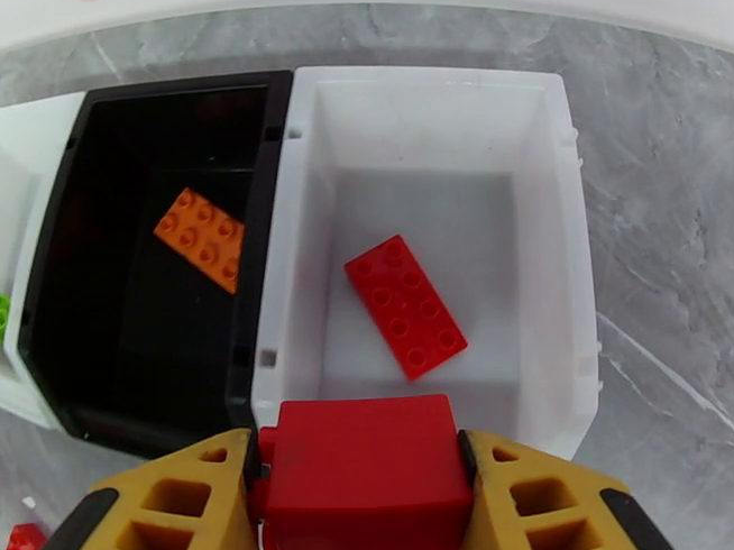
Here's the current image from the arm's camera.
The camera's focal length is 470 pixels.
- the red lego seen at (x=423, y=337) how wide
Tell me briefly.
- About 3cm.
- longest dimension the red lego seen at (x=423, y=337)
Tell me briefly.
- Probably 6cm.
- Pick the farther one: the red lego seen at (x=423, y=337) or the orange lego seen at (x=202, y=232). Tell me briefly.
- The orange lego.
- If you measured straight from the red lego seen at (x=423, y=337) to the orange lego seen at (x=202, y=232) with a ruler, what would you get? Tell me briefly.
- Best guess: 12cm.
